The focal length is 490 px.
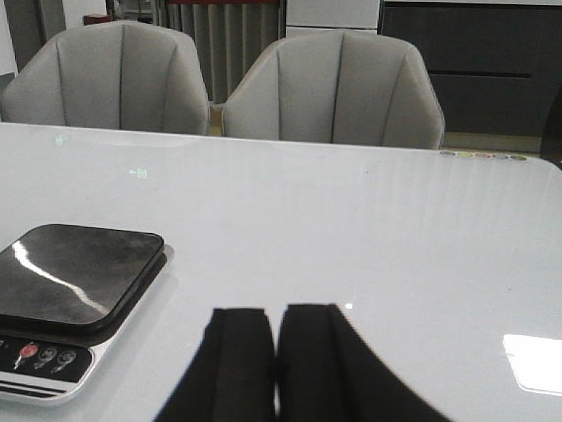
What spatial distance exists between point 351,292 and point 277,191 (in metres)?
0.246

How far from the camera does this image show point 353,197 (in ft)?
2.169

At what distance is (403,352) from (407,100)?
0.761 m

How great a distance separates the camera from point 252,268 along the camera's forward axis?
1.612 ft

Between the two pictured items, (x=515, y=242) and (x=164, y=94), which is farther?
(x=164, y=94)

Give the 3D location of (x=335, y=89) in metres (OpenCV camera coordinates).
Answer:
(0.129, -0.285, 1.152)

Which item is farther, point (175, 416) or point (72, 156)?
point (72, 156)

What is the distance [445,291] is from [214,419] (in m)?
0.425

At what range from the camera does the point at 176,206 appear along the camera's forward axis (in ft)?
2.034

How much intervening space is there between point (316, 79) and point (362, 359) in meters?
1.107

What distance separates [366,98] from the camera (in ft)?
3.655

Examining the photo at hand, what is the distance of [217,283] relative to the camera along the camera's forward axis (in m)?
0.465

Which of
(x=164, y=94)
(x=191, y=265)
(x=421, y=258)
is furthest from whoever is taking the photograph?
(x=164, y=94)

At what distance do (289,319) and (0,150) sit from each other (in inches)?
32.98

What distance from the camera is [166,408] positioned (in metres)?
0.080

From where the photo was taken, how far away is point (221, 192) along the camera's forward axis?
2.176 ft

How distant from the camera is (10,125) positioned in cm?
93.0

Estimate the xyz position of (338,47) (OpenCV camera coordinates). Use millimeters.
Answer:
(135, -383, 1149)

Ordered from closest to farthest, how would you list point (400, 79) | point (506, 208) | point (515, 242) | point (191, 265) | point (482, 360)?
point (482, 360) → point (191, 265) → point (515, 242) → point (506, 208) → point (400, 79)

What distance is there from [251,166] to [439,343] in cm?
43.4

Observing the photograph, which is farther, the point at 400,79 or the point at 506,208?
the point at 400,79

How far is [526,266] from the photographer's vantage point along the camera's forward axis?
1.681 ft

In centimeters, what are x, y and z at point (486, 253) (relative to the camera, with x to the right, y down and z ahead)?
(22.0, 4.5, 53.5)
